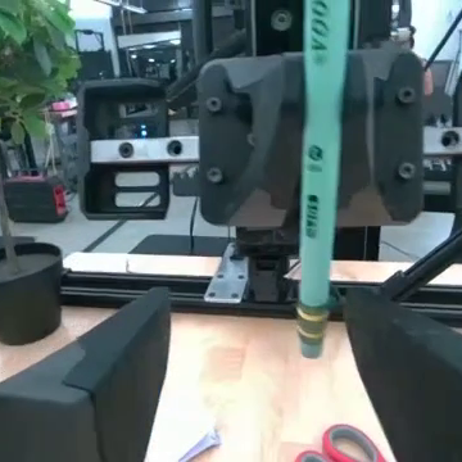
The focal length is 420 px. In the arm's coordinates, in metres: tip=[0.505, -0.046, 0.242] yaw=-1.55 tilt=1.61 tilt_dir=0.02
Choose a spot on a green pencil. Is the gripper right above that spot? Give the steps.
Green pencil: pixel (317, 167)
Spot straight below the gripper: (260, 307)
Error right in the picture ≈ 0.012 m
Error up in the picture ≈ -0.016 m (measured parallel to the ground, though from here the point appears above the landing spot)
Picture right, in the arm's axes = (cos(yaw), sin(yaw)) = (cos(-1.55), sin(-1.55)) = (0.021, -1.000)
Picture up, in the arm's axes = (-sin(yaw), cos(yaw)) = (1.000, 0.021)
Move = error right × picture right + error up × picture up = 0.012 × (0.021, -1.000) + (-0.016) × (1.000, 0.021) = (-0.016, -0.012) m
New position = tip + move = (0.505, -0.046) + (-0.016, -0.012) = (0.489, -0.058) m
Distance to move = √((-0.016)² + (-0.012)²) = 0.02000 m
Lined up (within 0.02 m)? 0.02000 ≥ 0.02, so no
